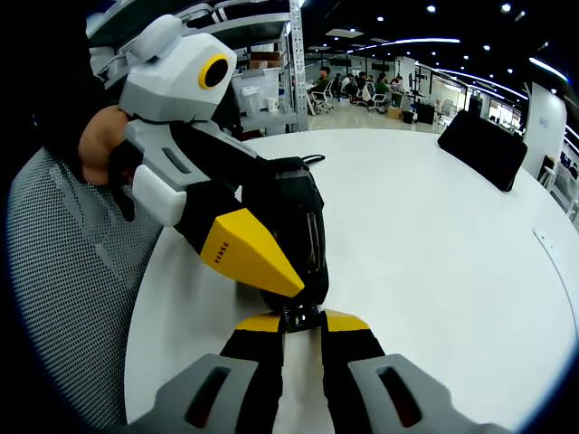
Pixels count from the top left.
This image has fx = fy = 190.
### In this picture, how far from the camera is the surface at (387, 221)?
188 mm

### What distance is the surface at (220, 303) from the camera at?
135 mm

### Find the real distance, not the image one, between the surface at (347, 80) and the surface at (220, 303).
5553 mm

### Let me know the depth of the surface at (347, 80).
3915 mm

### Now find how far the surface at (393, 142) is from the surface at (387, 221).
289 mm

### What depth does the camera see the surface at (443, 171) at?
272 mm

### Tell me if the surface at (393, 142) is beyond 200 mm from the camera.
yes

